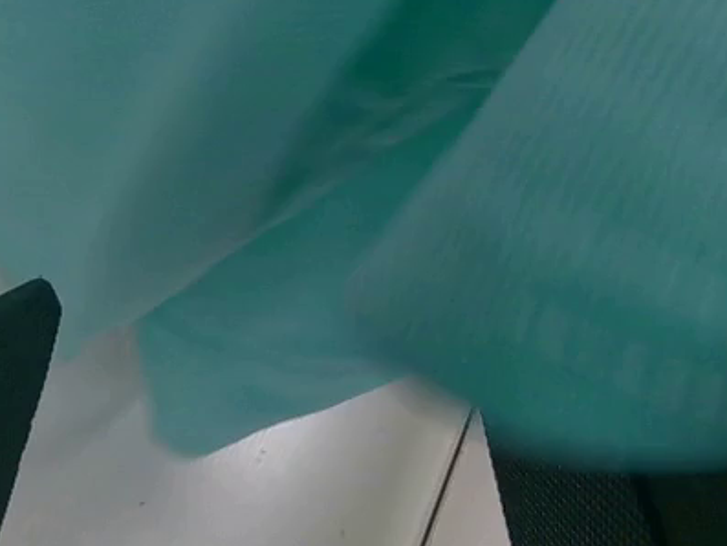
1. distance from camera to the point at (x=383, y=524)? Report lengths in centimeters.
43.5 centimeters from the camera.
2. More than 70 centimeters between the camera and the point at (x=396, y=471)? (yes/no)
no
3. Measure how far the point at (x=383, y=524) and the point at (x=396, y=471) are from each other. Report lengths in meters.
Best guess: 0.031 meters.
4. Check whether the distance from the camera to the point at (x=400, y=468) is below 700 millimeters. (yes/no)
yes
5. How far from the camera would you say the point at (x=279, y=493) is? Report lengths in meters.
Maybe 0.400 meters.
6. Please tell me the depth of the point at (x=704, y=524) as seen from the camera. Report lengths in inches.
Estimated at 2.8 inches.
